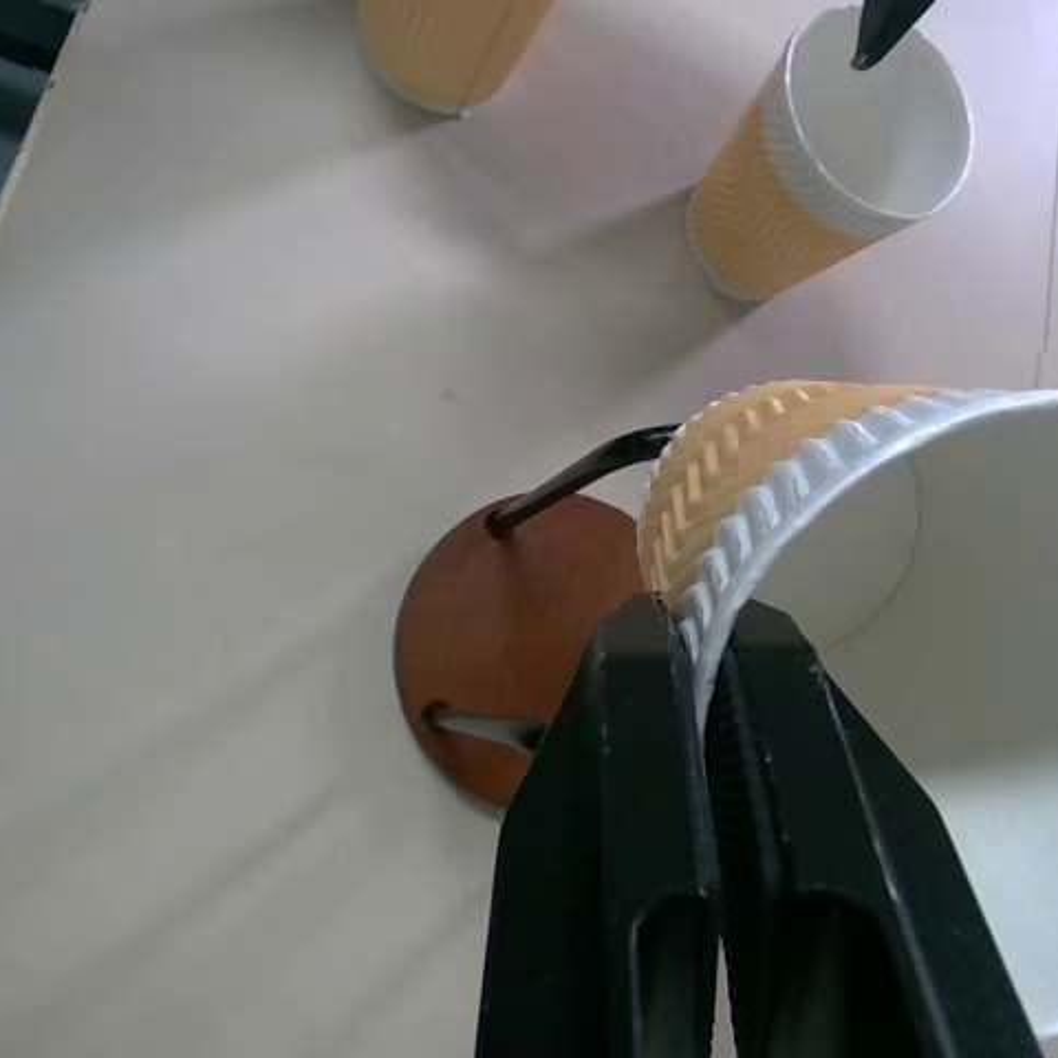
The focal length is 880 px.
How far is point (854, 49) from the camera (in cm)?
28.5
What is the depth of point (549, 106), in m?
0.334
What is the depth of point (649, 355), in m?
0.335
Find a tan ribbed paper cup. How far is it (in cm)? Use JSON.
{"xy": [776, 210], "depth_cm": 29.5}
